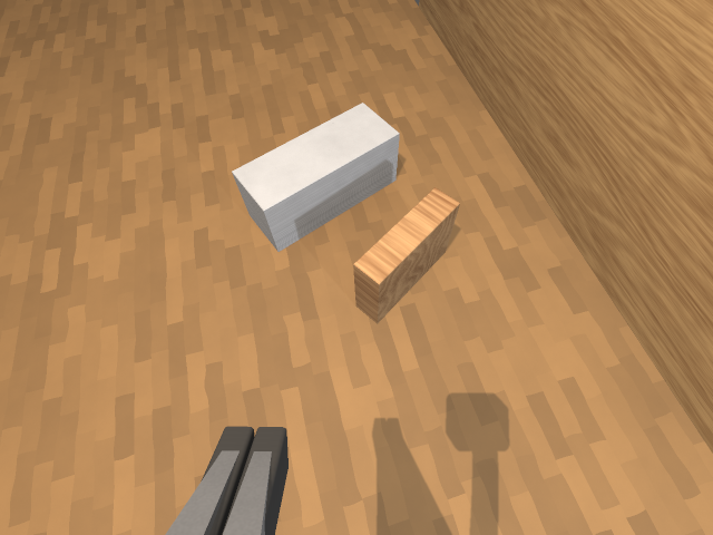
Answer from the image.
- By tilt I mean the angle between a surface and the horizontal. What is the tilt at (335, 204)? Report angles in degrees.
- 90 deg
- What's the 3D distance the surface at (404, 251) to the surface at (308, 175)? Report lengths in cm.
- 14.7 cm
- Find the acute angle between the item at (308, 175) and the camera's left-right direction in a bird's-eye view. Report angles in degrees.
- 37 deg
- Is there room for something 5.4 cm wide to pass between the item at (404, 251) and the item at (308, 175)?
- yes
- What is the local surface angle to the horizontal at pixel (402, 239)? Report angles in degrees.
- 0 deg
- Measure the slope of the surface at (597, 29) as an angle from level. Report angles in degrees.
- 90 deg
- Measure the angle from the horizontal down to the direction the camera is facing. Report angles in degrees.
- 60 deg
